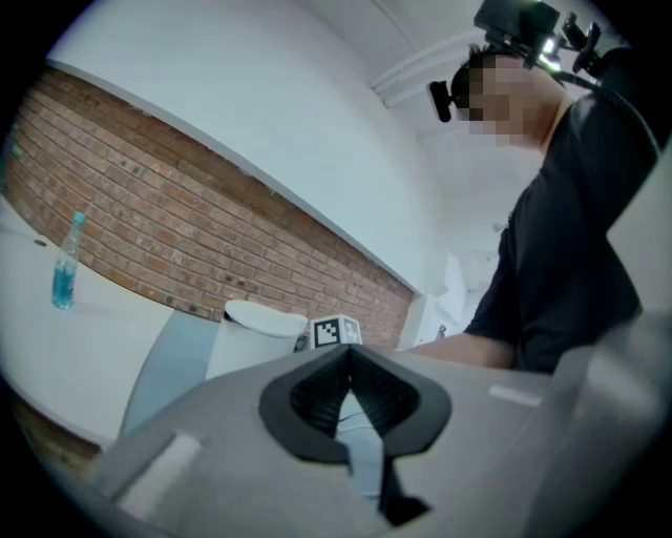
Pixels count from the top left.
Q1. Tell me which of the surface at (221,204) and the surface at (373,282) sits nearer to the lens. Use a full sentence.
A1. Looking at the surface at (221,204) and the surface at (373,282), what sits nearer the lens is the surface at (221,204).

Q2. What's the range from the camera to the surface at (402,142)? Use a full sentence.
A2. The distance between the lens and the surface at (402,142) is 1.23 m.

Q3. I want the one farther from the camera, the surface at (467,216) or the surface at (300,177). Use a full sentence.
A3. Measured from the camera, the farther of the surface at (467,216) and the surface at (300,177) is the surface at (467,216).

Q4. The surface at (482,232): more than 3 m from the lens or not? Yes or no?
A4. no

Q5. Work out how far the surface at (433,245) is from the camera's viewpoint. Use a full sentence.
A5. The surface at (433,245) lies at roughly 1.86 m from the camera.

